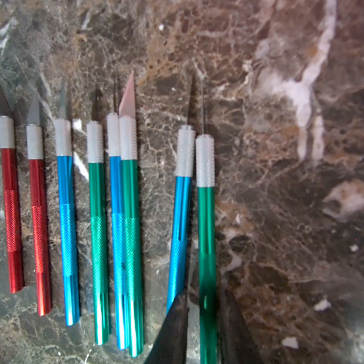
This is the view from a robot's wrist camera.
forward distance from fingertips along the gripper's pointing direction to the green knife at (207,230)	12 mm.
